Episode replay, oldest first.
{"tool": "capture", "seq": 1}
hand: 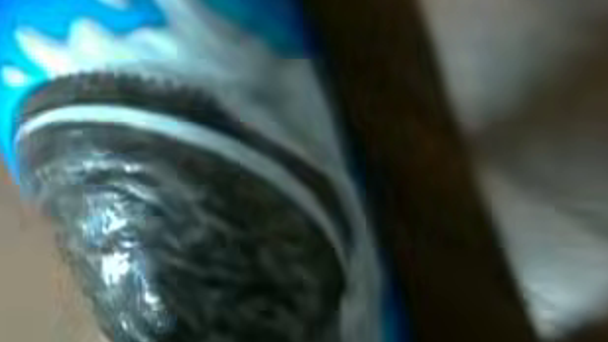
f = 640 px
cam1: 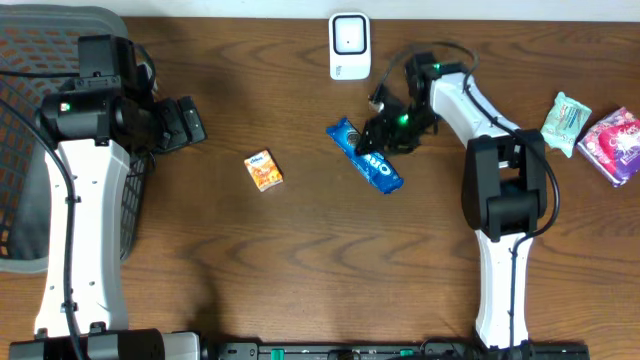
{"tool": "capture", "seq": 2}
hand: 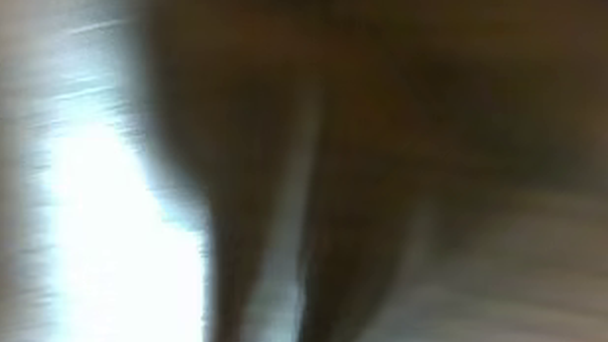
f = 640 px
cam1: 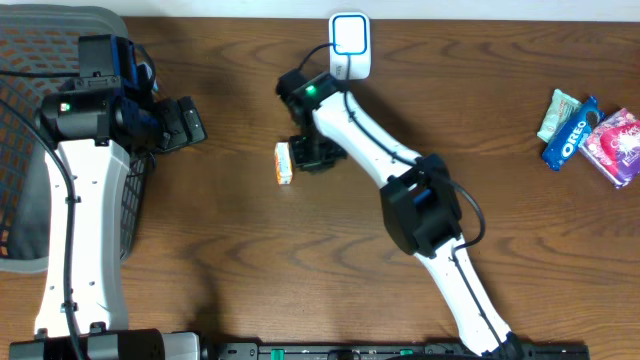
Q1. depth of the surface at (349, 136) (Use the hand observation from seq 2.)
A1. ~7.9 centimetres.

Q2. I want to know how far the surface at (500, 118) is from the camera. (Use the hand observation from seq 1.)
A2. ~7.5 centimetres.

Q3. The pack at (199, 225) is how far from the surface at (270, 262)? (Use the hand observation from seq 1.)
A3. ~0.9 centimetres.

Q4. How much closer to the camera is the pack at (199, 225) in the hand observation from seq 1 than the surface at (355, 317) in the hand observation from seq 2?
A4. 2.4 centimetres.

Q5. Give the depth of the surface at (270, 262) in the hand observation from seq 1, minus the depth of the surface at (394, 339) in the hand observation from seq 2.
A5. -2.5 centimetres.

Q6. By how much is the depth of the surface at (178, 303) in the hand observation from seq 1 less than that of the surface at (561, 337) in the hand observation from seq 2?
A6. 2.4 centimetres.

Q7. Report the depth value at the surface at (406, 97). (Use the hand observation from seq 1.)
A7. ~8.0 centimetres.

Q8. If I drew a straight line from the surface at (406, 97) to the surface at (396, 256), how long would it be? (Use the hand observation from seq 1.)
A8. ~2.3 centimetres.

